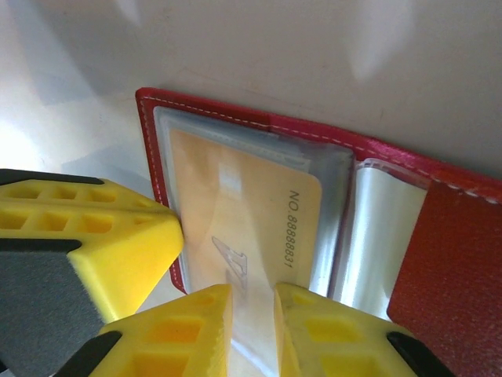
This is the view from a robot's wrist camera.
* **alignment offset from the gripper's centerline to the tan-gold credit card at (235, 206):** Left 0.006 metres / up 0.026 metres.
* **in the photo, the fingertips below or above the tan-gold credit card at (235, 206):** Below.
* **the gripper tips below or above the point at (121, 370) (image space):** Above.
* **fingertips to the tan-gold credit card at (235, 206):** 0.029 metres.
